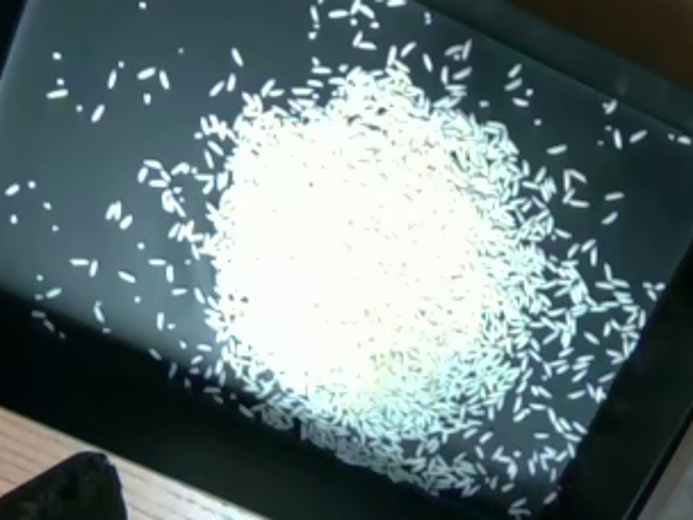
<question>Distance of the spot at pixel column 628, row 21 relative to the spot at pixel column 657, row 90?
(A) 6 centimetres
(B) 3 centimetres</question>
<answer>B</answer>
<question>Find the distance between the spot at pixel column 247, row 183 and the camera.
(A) 15 centimetres
(B) 8 centimetres
(C) 27 centimetres
(D) 5 centimetres</question>
<answer>C</answer>
<question>Check whether the distance from the camera to the spot at pixel column 340, row 83 exceeds 10 centimetres.
(A) Yes
(B) No</question>
<answer>A</answer>
<question>What is the depth value of the spot at pixel column 628, row 21?
(A) 37 centimetres
(B) 24 centimetres
(C) 57 centimetres</question>
<answer>B</answer>
<question>closest to cam between the spot at pixel column 657, row 90 and the spot at pixel column 475, row 293?
(A) the spot at pixel column 475, row 293
(B) the spot at pixel column 657, row 90</question>
<answer>B</answer>
<question>Next, the distance between the spot at pixel column 320, row 28 and the spot at pixel column 340, row 83. A rough figure will do.</question>
<answer>2 centimetres</answer>
<question>Less than 42 centimetres between the lens and the spot at pixel column 320, row 28?
(A) Yes
(B) No</question>
<answer>A</answer>
<question>Give me the range from the camera to the spot at pixel column 176, row 197.
(A) 104 centimetres
(B) 67 centimetres
(C) 27 centimetres
(D) 43 centimetres</question>
<answer>C</answer>
